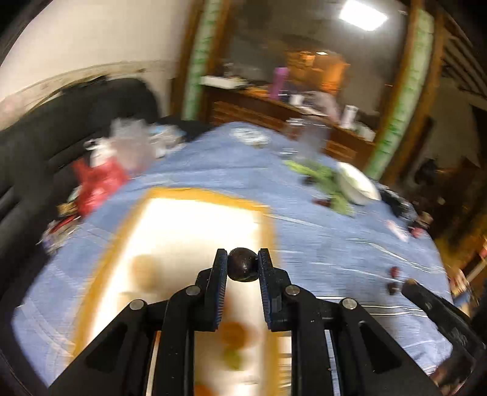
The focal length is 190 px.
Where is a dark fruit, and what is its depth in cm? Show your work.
Pixel: (243, 264)
Edge pixels: (243, 247), (243, 282)
Size in the image = 282 - 247 = 35 px
True size: about 2.3 cm
Depth = focal length * true size / size in the image = 190 * 2.3 / 35 = 12.5 cm
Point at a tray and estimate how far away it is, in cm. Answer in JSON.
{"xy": [210, 196], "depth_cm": 27.6}
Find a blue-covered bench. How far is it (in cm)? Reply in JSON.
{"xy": [335, 244], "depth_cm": 30.0}
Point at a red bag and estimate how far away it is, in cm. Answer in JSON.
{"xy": [97, 186], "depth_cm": 49.0}
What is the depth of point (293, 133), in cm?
46.4
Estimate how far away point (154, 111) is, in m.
1.03
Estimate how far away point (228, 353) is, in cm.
14.8
